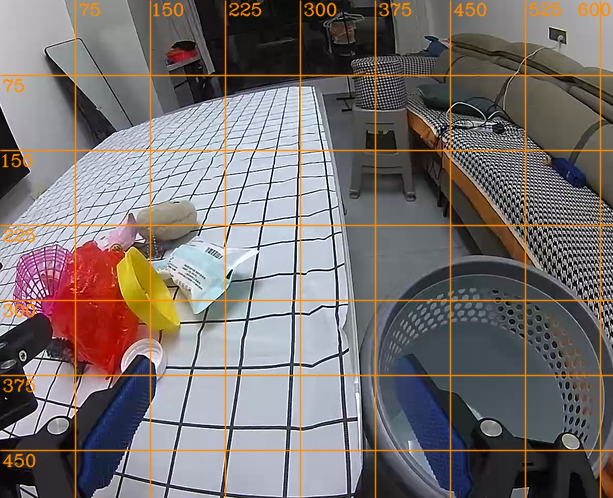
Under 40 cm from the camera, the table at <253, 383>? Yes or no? Yes
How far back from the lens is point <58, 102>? It's 154.1 cm away.
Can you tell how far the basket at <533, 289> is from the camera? 28.4 cm.
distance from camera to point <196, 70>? It's 293.8 cm away.
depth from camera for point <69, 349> Around 22.7 cm.
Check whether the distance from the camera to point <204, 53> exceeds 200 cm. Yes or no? Yes
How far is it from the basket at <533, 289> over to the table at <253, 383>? roughly 30.4 cm
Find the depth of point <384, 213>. It's about 161.9 cm away.
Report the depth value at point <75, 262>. The depth is 20.7 cm.
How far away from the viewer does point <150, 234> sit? 32.6 cm.
